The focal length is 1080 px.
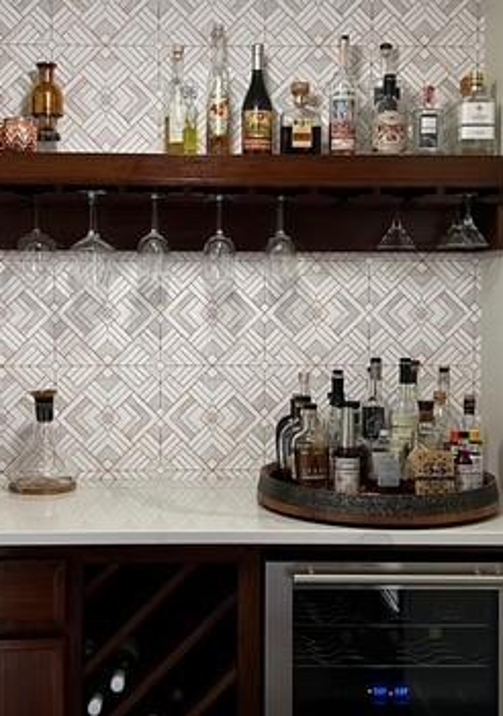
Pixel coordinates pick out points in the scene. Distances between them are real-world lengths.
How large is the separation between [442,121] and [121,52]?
93cm

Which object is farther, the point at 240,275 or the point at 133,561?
the point at 240,275

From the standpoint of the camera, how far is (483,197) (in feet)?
9.64

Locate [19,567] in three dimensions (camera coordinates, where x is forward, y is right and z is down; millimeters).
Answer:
(2447, -532, 480)

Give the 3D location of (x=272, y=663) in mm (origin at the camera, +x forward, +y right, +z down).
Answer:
(2482, 48, 701)

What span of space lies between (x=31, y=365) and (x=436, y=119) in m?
1.31

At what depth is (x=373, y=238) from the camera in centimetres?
309

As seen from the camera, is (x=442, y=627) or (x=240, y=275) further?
(x=240, y=275)

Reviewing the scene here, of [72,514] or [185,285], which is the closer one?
[72,514]

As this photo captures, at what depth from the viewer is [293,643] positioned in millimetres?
2495

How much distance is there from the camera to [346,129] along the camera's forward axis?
2864 millimetres

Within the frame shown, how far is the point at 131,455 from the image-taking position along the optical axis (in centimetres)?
311

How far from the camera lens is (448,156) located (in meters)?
2.85

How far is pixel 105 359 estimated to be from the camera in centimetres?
308

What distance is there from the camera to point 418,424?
9.04 feet

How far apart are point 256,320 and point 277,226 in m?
0.28

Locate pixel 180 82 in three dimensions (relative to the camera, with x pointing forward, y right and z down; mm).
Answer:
(3054, -201, -780)

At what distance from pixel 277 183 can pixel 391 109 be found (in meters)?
0.40

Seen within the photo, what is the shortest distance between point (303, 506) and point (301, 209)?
911 millimetres

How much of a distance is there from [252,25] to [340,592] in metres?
1.61

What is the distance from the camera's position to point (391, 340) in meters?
3.13
